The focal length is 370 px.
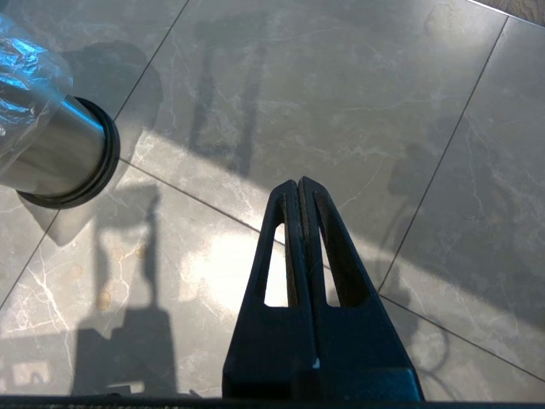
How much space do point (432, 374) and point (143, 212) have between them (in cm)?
57.1

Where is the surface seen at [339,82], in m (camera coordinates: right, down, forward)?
(0.127, -0.230, 0.689)

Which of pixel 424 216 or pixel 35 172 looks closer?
pixel 35 172

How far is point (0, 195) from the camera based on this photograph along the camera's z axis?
2.301 ft

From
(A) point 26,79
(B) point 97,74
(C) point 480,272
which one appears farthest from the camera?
(B) point 97,74

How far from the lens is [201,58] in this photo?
719 mm

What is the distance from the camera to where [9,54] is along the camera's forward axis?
0.439 meters

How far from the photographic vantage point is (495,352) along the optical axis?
0.586 m

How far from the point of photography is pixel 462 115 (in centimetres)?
65.9

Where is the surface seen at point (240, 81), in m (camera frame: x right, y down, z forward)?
(-0.062, -0.237, 0.705)

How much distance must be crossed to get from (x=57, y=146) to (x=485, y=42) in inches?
30.46

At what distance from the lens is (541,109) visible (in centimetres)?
65.2

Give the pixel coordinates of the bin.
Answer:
(58, 154)

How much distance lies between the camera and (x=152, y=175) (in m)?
0.685

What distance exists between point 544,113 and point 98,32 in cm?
87.5

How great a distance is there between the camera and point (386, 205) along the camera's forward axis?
641 millimetres

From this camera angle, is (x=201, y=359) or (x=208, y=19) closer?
(x=201, y=359)

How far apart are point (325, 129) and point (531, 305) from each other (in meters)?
0.456
